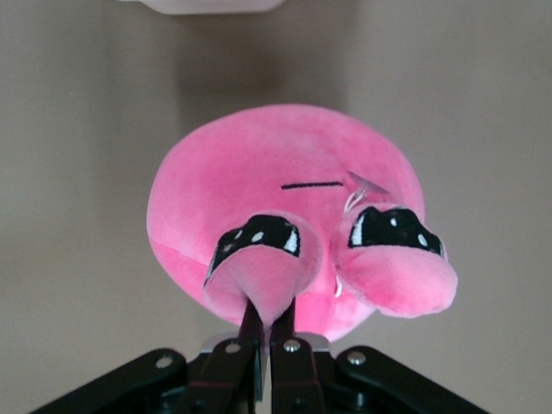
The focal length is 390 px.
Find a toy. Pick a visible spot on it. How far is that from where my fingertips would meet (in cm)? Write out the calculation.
Where the fingertips would meet: pixel (272, 315), depth: about 16.4 cm
Toy: pixel (296, 204), depth: about 21.6 cm
Ahead = object depth - fingertip depth = 21.6 - 16.4 = 5.2 cm
Right of the fingertips: about 1.0 cm
Down from the fingertips: about -4.3 cm
Straight-line distance = sqrt(ahead^2 + right^2 + down^2) = sqrt(5.2^2 + 1.0^2 + (-4.3)^2) = 6.8 cm
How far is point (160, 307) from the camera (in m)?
0.52
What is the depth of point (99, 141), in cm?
49.3
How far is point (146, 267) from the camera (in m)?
0.51
